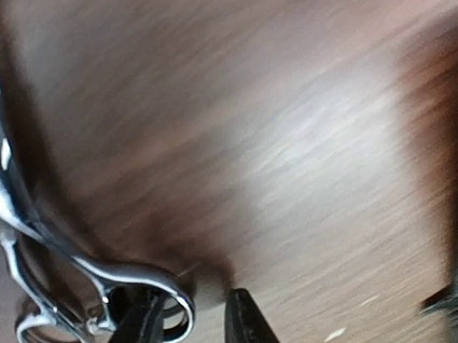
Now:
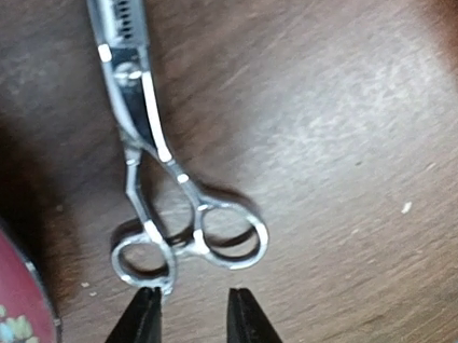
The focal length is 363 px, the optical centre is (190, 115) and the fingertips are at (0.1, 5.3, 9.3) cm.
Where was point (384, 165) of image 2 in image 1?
[321, 298]
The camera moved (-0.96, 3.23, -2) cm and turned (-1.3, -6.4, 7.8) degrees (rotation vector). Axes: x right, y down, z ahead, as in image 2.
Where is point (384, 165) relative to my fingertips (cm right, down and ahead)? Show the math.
In image 1: (321, 298)
Lens distortion: too large to triangulate
Depth by eye ≈ 11.8 cm
Right of the camera ≈ 7.0 cm
Down from the camera ≈ 1.8 cm
From the fingertips = (right, down, depth) - fingertips = (7.0, 1.8, 11.8) - (0.1, 5.3, 9.3) = (6.9, -3.5, 2.5) cm
Would the fingertips close on that exact spot? no
